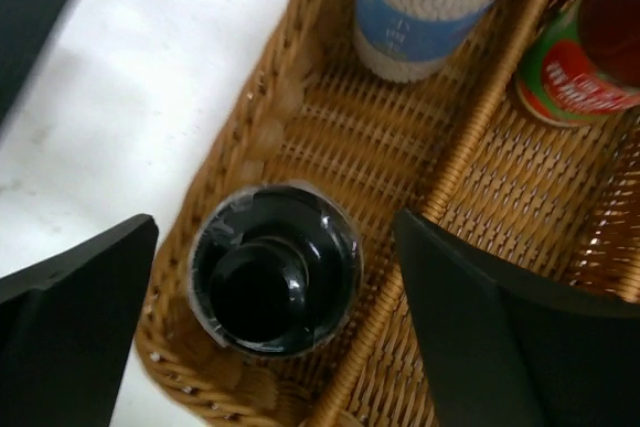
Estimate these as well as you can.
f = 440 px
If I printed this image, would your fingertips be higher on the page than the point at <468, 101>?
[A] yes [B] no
[B]
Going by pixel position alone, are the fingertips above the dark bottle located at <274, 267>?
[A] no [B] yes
[B]
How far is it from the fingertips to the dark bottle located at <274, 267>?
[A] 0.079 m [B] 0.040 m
[B]
